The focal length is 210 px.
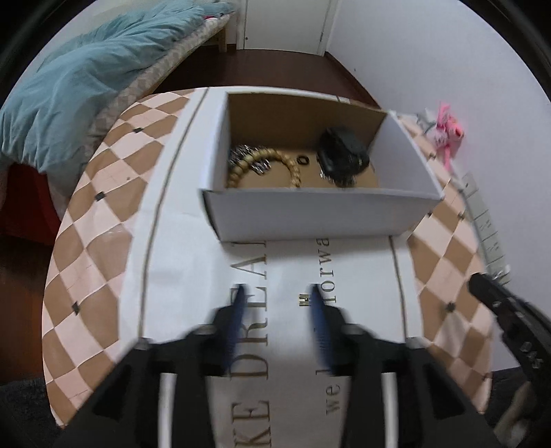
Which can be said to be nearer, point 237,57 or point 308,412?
point 308,412

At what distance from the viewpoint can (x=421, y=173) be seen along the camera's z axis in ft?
0.49

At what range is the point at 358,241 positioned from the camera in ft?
0.60

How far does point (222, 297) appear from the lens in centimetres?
15.1

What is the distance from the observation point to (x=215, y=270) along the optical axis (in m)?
0.16

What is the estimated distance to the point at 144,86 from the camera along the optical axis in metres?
0.35

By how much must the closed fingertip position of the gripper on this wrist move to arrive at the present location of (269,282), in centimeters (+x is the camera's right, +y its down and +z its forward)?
(-0.5, 0.2, 2.9)

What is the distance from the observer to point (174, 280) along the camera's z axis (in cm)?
15.1

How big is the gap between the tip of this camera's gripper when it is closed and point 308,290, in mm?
40

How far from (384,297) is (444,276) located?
9.5 cm

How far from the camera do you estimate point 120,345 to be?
11.9 cm

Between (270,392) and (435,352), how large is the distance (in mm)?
164

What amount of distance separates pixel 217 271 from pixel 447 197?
0.32 meters

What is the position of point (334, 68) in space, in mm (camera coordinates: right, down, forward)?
(548, -1566, 1483)

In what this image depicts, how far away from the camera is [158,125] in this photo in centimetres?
23.0

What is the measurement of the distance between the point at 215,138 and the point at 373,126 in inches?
6.95

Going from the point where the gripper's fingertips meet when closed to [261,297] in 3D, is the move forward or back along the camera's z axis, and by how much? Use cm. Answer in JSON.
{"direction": "forward", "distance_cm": 2.3}

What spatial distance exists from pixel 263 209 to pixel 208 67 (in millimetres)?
1805

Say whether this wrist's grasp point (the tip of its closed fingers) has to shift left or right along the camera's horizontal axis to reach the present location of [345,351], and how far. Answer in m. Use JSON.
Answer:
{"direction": "right", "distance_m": 0.025}

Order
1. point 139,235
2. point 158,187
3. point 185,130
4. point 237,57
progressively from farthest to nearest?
point 237,57 > point 185,130 > point 158,187 > point 139,235

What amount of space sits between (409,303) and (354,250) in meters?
0.08

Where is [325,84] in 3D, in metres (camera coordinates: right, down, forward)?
(0.367, -1.115, 1.249)

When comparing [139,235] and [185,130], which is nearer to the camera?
[139,235]

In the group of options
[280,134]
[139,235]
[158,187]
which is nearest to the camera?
[139,235]

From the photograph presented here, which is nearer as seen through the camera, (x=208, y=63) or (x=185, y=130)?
(x=185, y=130)

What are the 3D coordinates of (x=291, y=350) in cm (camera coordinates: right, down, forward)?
(1.1, 8.5, 13.9)

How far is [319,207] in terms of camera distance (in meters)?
0.13
